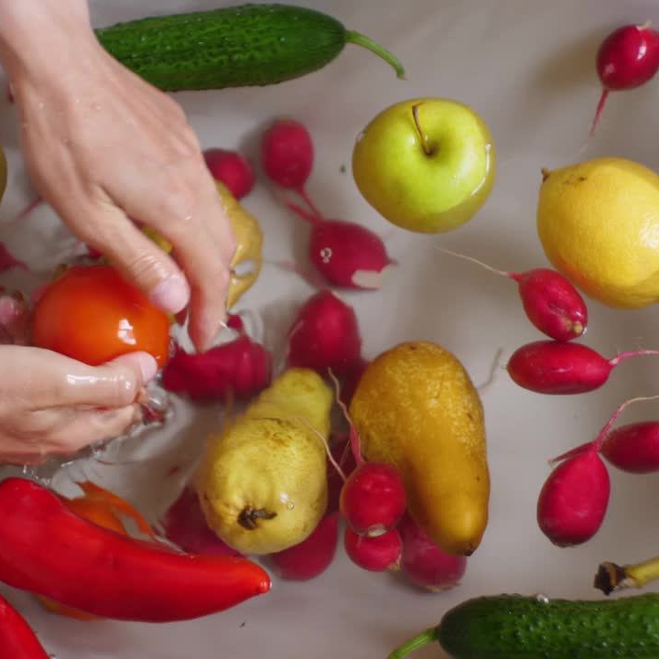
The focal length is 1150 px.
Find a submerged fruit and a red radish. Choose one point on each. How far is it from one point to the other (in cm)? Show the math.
Submerged fruit: pixel (427, 440), depth ~ 56.7 cm
Red radish: pixel (565, 367), depth ~ 56.6 cm
Difference across the image ~ 7.6 cm
Depth difference = 56.7 - 56.6 = 0.1 cm
Straight-line distance = sqrt(difference across the image**2 + depth difference**2) = sqrt(7.6**2 + 0.1**2) = 7.6 cm
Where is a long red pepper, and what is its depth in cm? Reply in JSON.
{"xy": [98, 559], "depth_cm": 54.4}
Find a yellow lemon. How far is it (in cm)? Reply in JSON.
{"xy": [617, 232], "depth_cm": 55.0}
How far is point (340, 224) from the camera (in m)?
0.658
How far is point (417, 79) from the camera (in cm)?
64.9
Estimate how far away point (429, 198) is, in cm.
57.9
